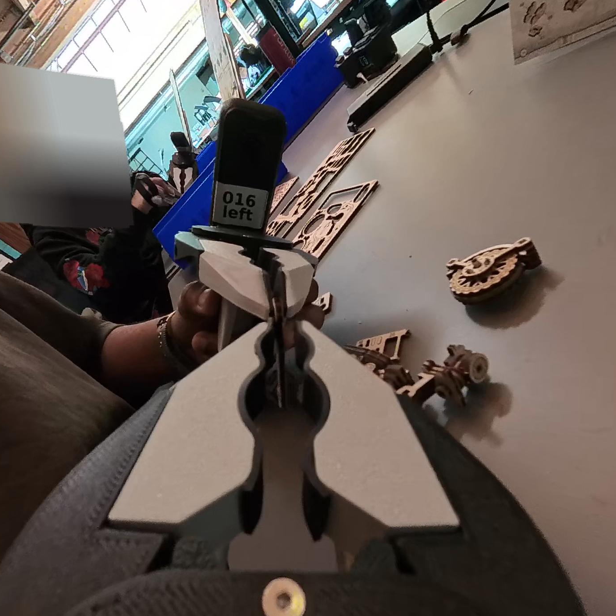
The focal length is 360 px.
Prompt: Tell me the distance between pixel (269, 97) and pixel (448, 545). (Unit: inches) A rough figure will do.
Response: 40 in

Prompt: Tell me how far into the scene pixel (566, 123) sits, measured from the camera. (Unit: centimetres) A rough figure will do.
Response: 27 cm

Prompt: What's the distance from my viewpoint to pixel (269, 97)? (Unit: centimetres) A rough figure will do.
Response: 92 cm

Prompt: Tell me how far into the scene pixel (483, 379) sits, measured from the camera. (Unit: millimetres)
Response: 172 mm

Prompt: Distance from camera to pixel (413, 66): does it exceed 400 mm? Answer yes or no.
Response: yes

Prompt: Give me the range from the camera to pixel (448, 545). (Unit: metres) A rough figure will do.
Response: 0.06 m

